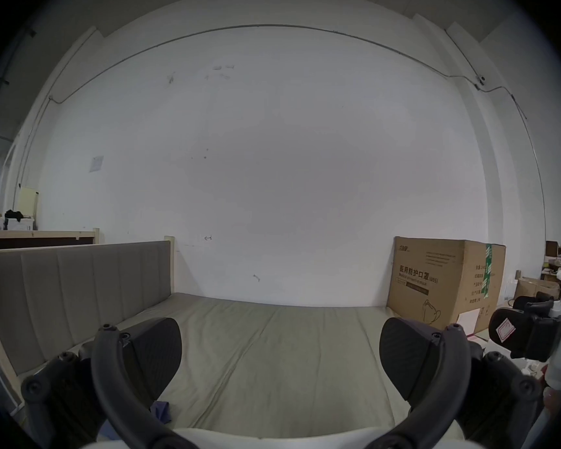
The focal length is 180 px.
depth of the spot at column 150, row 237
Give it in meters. 1.134 meters.
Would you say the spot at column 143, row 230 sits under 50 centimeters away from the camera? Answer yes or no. No.
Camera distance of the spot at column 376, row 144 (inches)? 46.1 inches.
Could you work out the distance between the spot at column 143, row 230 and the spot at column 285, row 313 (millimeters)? 1162 millimeters.
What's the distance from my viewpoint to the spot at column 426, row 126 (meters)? 1.173 meters.
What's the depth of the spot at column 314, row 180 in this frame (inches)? 45.5 inches.
